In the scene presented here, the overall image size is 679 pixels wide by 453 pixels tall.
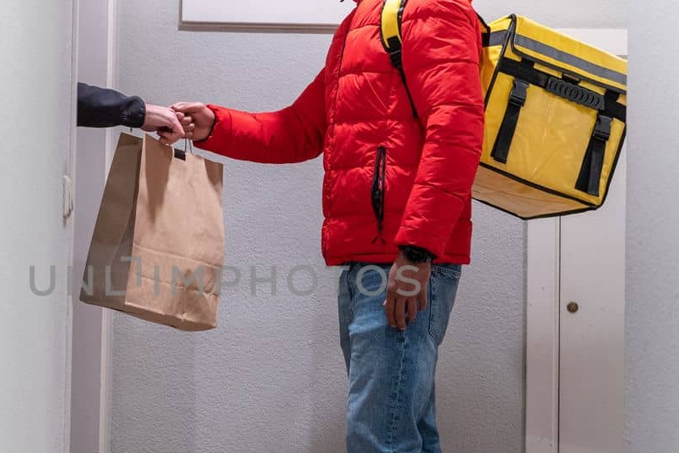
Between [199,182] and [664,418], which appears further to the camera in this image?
[199,182]

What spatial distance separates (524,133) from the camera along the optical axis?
223 centimetres

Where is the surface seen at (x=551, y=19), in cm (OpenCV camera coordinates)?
(54, -53, 290)

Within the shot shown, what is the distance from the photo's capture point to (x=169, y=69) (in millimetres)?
2830

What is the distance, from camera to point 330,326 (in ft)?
9.22

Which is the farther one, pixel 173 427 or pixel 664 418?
pixel 173 427

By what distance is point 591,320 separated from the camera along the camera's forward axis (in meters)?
2.83

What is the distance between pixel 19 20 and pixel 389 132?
2.90 ft

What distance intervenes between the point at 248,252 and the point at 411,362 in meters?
0.84

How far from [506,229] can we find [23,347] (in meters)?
1.65

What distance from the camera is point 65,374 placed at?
1855 mm

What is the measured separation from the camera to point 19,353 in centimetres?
144

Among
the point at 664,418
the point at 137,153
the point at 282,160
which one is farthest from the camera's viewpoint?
the point at 282,160

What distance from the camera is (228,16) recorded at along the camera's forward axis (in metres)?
2.83

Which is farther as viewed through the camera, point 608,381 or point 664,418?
point 608,381

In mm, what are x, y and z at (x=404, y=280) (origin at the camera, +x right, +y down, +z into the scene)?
(119, 99, 2036)

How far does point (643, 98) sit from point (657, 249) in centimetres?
22

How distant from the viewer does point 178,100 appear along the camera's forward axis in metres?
2.84

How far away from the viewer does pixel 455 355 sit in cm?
283

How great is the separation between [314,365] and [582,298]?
0.70 metres

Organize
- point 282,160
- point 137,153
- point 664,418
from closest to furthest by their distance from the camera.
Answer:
point 664,418
point 137,153
point 282,160

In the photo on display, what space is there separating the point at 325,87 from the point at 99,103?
56 cm

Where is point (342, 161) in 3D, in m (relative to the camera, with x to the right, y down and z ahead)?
(0.00, -0.13, 2.19)
